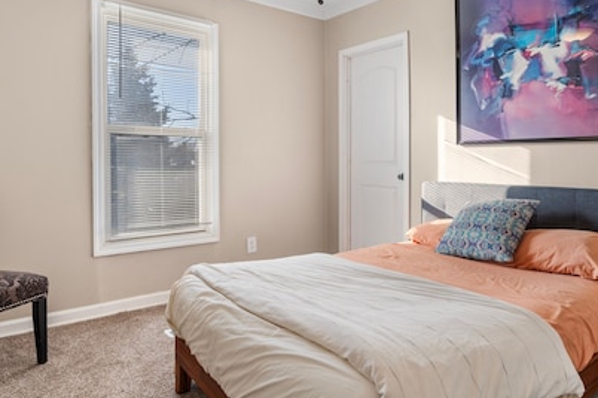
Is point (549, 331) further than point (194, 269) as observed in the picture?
No

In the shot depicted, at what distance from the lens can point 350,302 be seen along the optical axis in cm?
176

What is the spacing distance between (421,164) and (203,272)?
205cm

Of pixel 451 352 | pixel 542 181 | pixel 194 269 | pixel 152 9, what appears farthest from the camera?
pixel 152 9

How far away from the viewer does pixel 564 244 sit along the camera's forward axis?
225cm

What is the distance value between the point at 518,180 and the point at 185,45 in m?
2.71

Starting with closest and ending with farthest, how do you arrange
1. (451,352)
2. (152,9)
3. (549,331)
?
(451,352) → (549,331) → (152,9)

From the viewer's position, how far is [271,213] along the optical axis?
13.6ft

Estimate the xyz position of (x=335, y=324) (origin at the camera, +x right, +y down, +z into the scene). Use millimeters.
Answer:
(122, 402, 1481)

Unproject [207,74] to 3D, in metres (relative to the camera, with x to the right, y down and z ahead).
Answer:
(-0.75, -1.04, 3.70)

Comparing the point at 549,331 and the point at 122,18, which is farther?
the point at 122,18

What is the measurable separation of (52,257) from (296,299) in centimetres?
212

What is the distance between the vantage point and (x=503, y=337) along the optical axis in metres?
1.46

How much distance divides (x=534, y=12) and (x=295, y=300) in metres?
2.36

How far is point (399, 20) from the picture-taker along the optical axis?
11.8 ft

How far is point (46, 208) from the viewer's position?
309cm

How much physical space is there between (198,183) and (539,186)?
8.41 feet

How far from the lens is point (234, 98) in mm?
3849

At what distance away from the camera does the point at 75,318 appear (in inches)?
127

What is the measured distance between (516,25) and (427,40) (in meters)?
0.75

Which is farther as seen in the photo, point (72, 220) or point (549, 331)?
point (72, 220)

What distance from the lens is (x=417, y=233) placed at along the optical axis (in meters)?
3.00

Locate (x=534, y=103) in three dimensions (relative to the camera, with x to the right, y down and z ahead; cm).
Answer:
(151, -61, 275)
